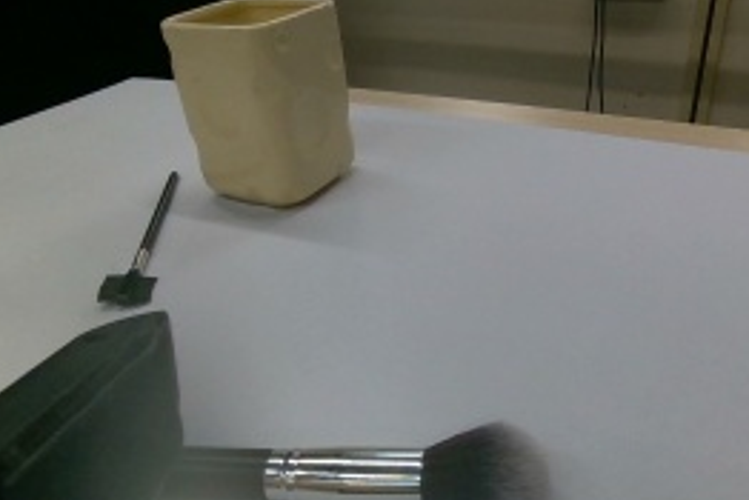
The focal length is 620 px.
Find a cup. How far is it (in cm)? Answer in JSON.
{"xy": [253, 44], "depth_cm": 32.2}
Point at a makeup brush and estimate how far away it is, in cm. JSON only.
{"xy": [470, 481], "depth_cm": 18.1}
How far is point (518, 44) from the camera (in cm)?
151.0
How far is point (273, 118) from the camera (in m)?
0.346
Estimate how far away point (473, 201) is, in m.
0.373
